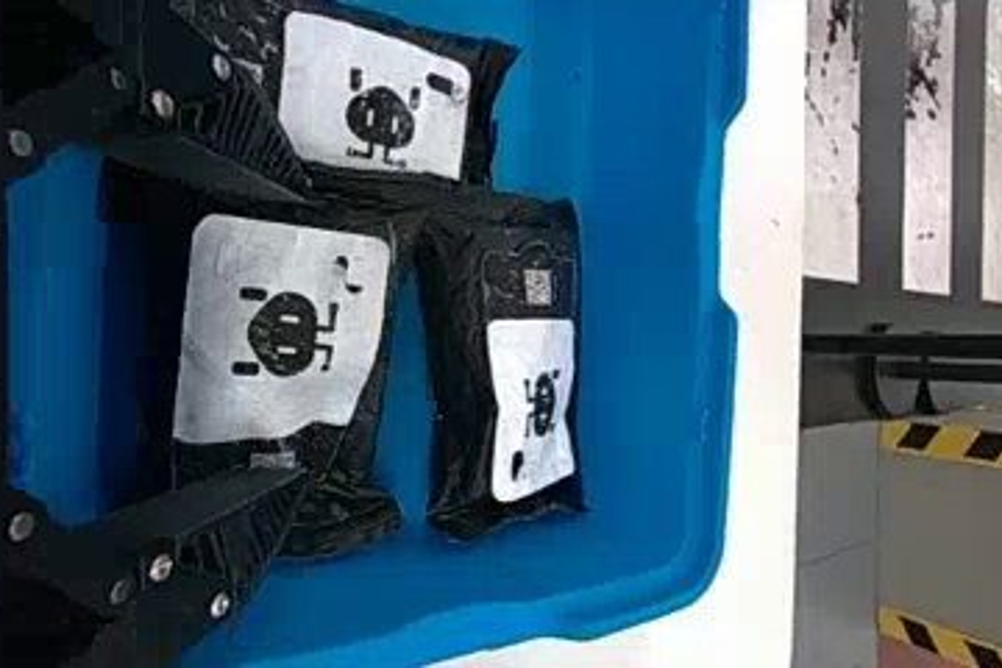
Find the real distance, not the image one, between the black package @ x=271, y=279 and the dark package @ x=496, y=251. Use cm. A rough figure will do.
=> 9 centimetres
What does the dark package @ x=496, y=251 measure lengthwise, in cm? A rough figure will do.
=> 12 centimetres
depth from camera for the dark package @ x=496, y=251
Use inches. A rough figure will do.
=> 9 inches
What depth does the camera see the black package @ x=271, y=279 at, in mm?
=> 161 millimetres
